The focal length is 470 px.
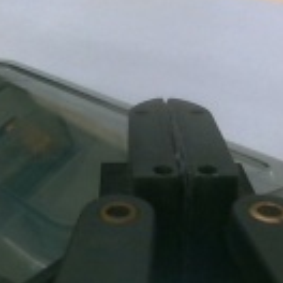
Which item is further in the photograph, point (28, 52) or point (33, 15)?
point (33, 15)

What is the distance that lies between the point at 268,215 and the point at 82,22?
0.352 metres

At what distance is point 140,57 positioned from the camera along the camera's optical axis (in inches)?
13.40

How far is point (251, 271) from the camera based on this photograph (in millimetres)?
65

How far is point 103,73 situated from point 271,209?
10.68 inches

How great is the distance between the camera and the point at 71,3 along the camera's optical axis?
0.426 m

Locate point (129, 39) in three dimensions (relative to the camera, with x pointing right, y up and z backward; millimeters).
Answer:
(-10, 80, -360)

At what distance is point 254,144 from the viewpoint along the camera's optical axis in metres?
0.256

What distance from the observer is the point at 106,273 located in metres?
0.058

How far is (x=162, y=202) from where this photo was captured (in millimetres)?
81

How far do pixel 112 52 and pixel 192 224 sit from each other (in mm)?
283

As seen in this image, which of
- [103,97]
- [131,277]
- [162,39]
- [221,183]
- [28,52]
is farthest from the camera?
[28,52]

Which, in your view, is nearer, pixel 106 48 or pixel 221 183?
pixel 221 183

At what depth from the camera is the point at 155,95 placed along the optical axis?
0.304 m

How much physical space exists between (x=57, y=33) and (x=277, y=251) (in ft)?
1.173

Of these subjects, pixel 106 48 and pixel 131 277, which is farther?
pixel 106 48

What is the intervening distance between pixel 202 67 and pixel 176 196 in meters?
0.244

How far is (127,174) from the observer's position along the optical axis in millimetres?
86

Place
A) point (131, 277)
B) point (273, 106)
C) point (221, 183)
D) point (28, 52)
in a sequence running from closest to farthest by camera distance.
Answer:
point (131, 277), point (221, 183), point (273, 106), point (28, 52)

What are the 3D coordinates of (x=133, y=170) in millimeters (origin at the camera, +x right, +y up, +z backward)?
(-1, -5, -81)

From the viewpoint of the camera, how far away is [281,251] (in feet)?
0.206

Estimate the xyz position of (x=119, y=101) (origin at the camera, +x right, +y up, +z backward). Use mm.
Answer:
(-15, 26, -301)
